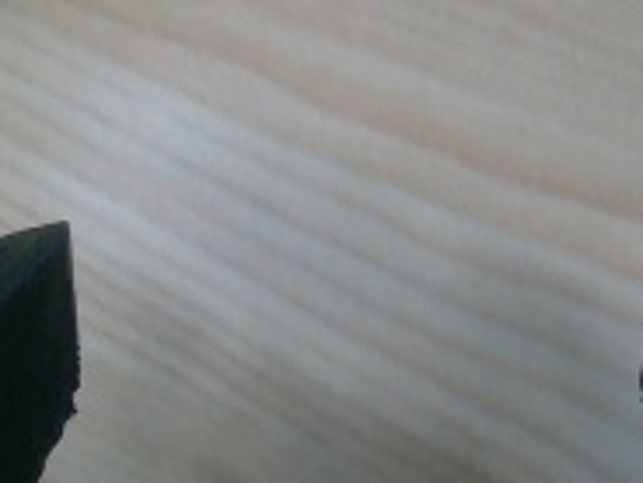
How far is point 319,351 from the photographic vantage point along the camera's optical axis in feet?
0.45

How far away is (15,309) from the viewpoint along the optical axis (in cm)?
7.6

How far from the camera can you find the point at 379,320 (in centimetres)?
14.1

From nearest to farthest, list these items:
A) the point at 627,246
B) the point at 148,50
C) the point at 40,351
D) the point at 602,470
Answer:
1. the point at 40,351
2. the point at 602,470
3. the point at 627,246
4. the point at 148,50

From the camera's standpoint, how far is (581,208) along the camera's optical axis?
154 mm

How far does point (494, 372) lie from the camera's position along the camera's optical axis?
0.450 feet

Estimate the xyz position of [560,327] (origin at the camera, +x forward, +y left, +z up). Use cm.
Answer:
(14.2, -4.4, -1.6)

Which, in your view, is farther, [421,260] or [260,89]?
[260,89]

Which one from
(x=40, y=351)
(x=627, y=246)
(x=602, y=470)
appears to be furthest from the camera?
(x=627, y=246)

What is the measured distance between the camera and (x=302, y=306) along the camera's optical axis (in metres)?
0.14

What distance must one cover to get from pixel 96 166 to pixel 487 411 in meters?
0.09

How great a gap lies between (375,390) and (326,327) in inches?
0.58

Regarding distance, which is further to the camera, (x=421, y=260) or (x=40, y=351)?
(x=421, y=260)

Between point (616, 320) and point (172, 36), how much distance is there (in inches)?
4.45

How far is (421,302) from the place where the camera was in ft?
0.47

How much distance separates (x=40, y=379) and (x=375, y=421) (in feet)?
0.22

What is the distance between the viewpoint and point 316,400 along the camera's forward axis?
134 mm

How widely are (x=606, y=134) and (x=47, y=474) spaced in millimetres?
129

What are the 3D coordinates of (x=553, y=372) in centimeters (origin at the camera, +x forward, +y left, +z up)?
(13.7, -4.1, -2.3)

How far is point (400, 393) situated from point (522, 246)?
3.9 centimetres

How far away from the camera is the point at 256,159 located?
6.24 inches

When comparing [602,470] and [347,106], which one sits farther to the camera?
[347,106]

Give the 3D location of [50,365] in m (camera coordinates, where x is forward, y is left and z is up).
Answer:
(0.085, 0.031, -0.014)
